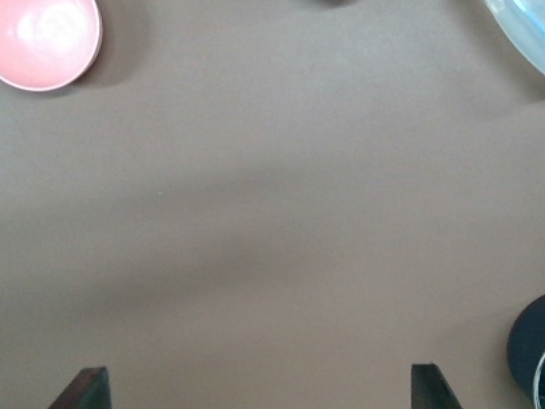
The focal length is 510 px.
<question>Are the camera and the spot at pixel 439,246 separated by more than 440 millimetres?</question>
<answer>Yes</answer>
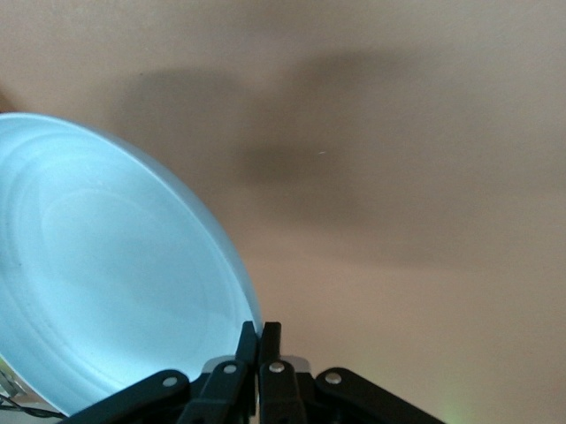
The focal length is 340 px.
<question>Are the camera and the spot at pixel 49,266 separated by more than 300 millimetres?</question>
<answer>No</answer>
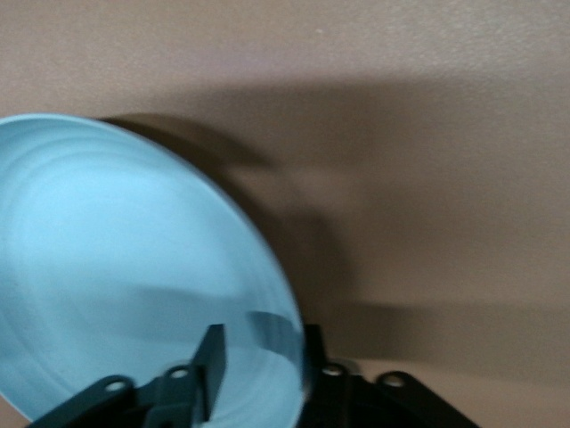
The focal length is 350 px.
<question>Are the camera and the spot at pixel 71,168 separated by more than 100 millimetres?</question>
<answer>Yes</answer>
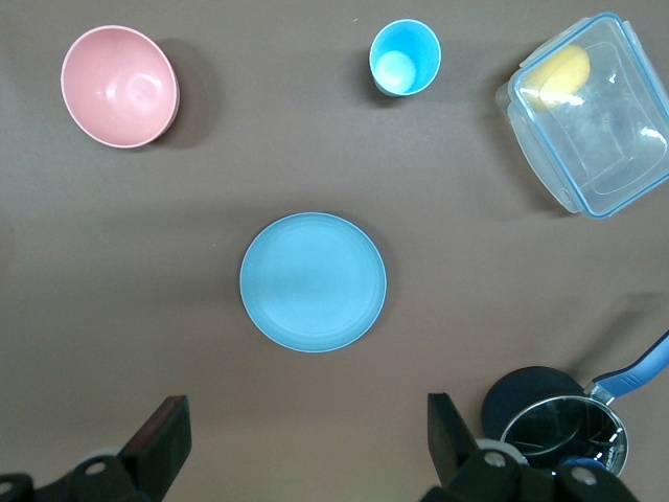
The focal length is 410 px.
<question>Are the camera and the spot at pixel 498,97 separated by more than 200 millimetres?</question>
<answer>Yes</answer>
